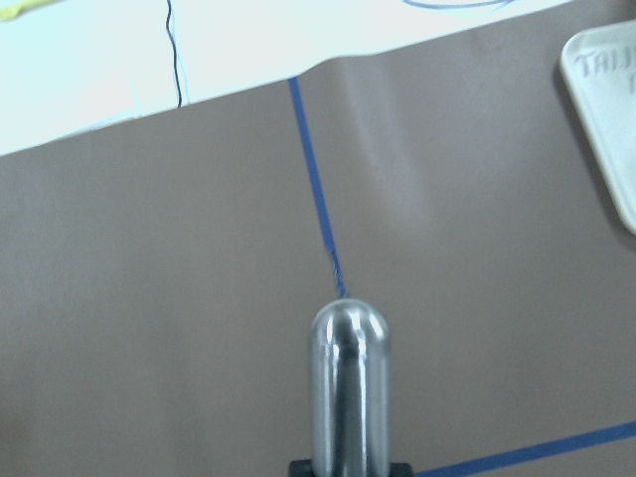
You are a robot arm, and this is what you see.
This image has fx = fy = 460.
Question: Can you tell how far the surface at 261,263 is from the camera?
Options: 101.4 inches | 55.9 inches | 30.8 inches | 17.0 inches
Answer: 17.0 inches

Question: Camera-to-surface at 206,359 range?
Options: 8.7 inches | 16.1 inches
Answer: 16.1 inches

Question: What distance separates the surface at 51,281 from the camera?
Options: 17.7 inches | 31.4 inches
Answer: 17.7 inches

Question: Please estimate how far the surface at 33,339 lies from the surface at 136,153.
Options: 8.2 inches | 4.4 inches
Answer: 8.2 inches

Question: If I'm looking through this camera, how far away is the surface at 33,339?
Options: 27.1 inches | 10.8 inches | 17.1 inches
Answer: 17.1 inches

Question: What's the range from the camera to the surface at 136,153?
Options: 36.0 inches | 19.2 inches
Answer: 19.2 inches

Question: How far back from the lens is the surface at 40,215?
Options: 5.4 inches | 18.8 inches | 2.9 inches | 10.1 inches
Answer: 18.8 inches

